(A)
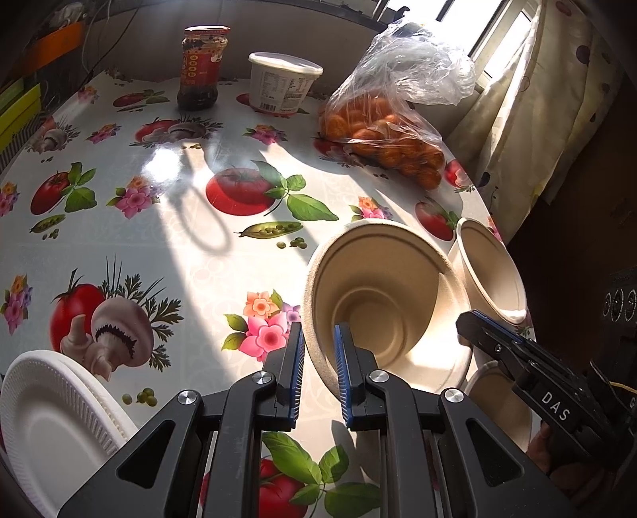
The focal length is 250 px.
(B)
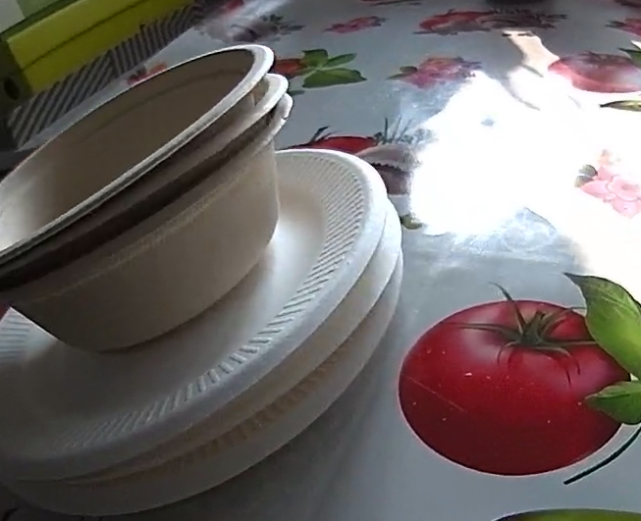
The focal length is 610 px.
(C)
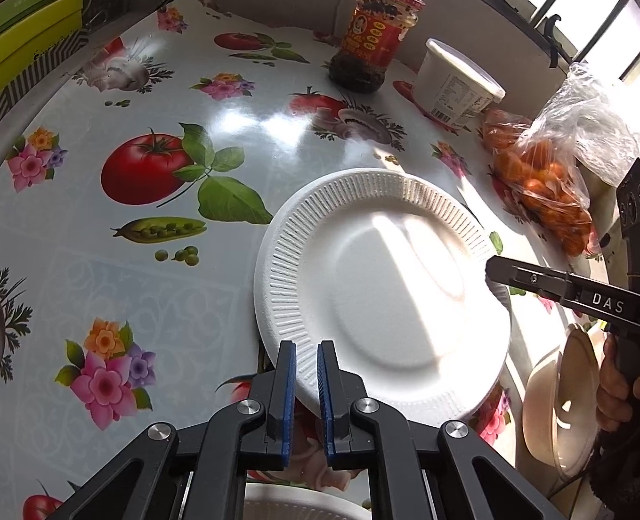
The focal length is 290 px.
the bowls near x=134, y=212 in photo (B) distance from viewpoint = 15 centimetres.
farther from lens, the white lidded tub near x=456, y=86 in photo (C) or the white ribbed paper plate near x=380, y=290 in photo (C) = The white lidded tub.
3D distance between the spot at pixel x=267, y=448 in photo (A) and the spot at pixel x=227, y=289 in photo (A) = 11 centimetres.
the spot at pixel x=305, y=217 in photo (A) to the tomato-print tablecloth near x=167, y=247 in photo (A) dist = 13 centimetres.
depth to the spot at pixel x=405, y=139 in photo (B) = 31 centimetres.
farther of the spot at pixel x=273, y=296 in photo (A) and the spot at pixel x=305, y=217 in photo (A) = The spot at pixel x=305, y=217 in photo (A).
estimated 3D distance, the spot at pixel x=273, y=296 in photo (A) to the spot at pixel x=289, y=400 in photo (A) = 11 centimetres.
